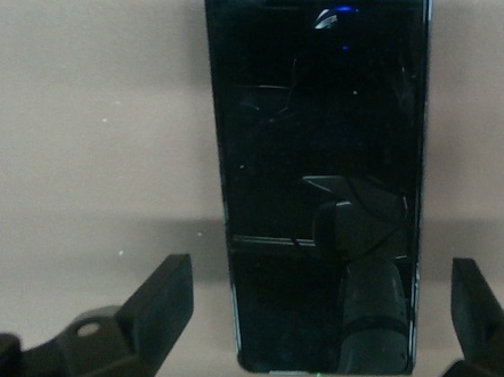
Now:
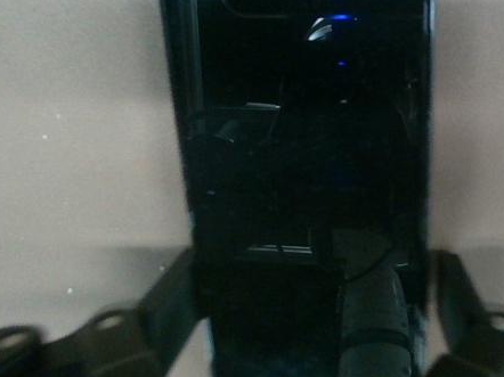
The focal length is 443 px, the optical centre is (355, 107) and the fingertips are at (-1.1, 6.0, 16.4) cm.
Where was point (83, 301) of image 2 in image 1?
[132, 262]
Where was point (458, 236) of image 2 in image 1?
[450, 209]
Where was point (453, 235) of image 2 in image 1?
[445, 208]
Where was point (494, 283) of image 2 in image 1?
[482, 249]
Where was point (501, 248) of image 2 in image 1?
[488, 220]
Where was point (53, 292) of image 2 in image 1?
[104, 255]
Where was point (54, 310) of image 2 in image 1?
[103, 271]
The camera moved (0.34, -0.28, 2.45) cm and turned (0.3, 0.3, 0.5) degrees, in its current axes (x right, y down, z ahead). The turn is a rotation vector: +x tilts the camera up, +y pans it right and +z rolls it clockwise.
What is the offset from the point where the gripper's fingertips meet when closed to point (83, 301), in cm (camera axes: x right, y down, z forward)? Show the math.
Match in image 1: (132, 262)
Lens distortion: small
Corrected for the turn = (132, 262) rotated by (-0.3, -0.3, -0.5) degrees = (130, 267)
Parallax in x = 130 - 83 = 47 px
Pixels from centre = 130 - 355 = -225 px
Depth = (focal length * move right - pixels from centre * move ahead) / parallax = (443 * 0.34 - (-225) * 2.45) / 47 = (150.62 - (-551.25)) / 47 = 701.87 / 47 = 14.9 cm
Right of the camera: about -9.3 cm
Down from the camera: about 6.6 cm
From the fingertips = (right, down, depth) - fingertips = (-9.3, 6.6, 14.9) - (-1.1, 6.0, 16.4) = (-8.2, 0.6, -1.5) cm
Would closing now pinch that exact spot? no
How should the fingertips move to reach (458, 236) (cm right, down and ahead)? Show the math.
Match in image 1: (450, 209)
Lens distortion: small
Corrected for the turn = (450, 209) rotated by (-0.3, -0.3, -0.5) degrees = (449, 211)
Parallax in y = 211 - 236 = -25 px
Pixels from centre = 211 - 107 = 104 px
Depth = (focal length * move down - pixels from centre * move ahead) / parallax = (443 * (-0.28) - 104 * 2.45) / (-25) = (-124.04 - 254.8) / (-25) = -378.84 / (-25) = 15.2 cm
Right of the camera = (x - centre x) * depth / focal length = (458 - 355) * 15.2 / 443 = 3.5 cm
Down from the camera = (y - centre y) * depth / focal length = (236 - 107) * 15.2 / 443 = 4.4 cm
From the fingertips = (right, down, depth) - fingertips = (3.5, 4.4, 15.2) - (-1.1, 6.0, 16.4) = (4.6, -1.6, -1.2) cm
Would closing now pinch that exact spot? maybe
